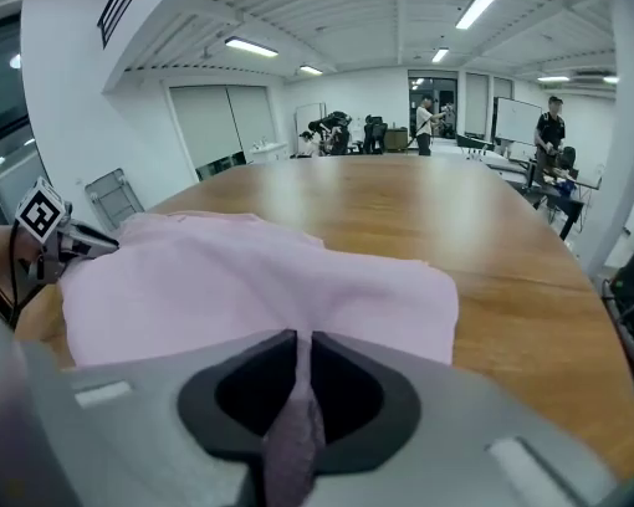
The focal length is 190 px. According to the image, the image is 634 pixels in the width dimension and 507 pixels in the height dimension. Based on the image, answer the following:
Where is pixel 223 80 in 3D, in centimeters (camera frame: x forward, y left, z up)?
(309.9, 219.9, 413.6)

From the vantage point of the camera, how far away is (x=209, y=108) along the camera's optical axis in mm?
3169

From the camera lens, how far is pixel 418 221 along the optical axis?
0.229 m

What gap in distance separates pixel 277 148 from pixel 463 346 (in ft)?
16.107

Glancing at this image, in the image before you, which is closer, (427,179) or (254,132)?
(427,179)

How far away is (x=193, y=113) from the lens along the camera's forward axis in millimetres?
2860

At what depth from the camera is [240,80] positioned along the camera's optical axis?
11.486 ft

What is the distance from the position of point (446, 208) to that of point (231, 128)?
5.353 m

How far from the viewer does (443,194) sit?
0.929ft

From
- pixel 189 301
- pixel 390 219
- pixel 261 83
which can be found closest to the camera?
pixel 189 301

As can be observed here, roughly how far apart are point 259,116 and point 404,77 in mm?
4478

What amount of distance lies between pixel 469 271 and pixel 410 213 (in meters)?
0.120

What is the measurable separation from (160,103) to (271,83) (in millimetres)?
3819

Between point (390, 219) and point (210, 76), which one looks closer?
point (390, 219)

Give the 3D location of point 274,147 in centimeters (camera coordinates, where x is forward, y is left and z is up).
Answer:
(394.4, 99.4, 250.5)

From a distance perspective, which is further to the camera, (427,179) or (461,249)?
(427,179)

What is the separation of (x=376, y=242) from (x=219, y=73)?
544.9cm

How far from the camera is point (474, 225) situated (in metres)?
0.206

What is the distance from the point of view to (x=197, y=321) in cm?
12.5

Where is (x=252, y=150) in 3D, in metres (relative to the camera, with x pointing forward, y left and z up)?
(3.799, 1.460, 2.359)

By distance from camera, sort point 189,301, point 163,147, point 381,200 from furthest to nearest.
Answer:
1. point 163,147
2. point 381,200
3. point 189,301

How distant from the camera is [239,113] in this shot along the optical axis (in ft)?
13.089

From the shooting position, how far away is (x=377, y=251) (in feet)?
0.644
